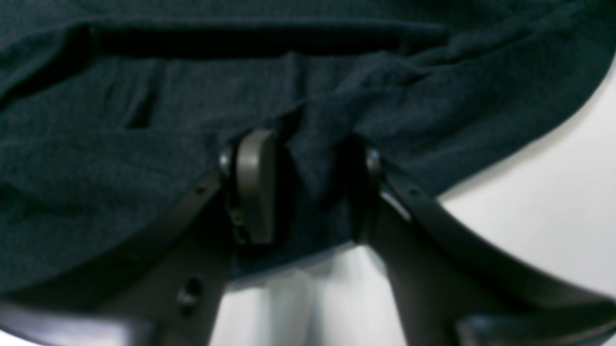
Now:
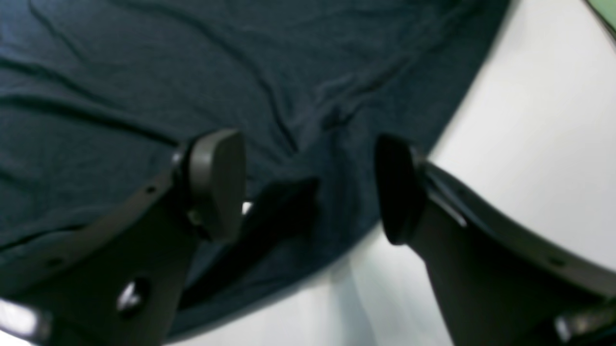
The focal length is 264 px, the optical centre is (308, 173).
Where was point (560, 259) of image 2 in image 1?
on the gripper
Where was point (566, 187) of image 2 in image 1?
out of view
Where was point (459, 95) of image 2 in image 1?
[577, 108]
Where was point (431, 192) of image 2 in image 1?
on the gripper
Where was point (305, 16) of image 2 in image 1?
out of view
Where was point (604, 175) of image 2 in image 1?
out of view
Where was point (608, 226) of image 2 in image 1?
out of view
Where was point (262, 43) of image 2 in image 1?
out of view
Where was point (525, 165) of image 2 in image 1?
out of view
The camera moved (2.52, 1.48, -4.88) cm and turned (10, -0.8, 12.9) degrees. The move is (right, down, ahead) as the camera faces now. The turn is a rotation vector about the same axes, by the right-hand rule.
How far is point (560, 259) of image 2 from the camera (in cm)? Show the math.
Same point in image 1: it moves with the camera, so can't triangulate
Depth ~ 5.0 cm
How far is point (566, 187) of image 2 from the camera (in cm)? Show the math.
Same point in image 1: out of view, so can't triangulate
Depth ~ 16.2 cm
